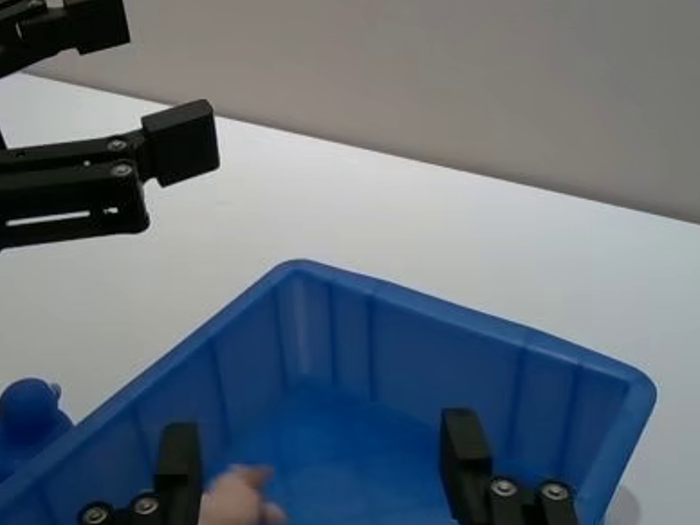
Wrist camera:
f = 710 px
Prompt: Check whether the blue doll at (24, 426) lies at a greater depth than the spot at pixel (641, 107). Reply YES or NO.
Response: NO

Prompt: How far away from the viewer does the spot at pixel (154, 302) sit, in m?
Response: 0.450 m

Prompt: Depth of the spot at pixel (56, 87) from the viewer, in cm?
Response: 76.2 cm

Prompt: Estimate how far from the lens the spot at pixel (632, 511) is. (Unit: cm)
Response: 31.7 cm

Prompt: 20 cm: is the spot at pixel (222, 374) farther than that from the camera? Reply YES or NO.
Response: YES

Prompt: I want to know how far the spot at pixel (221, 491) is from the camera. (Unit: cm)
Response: 29.2 cm

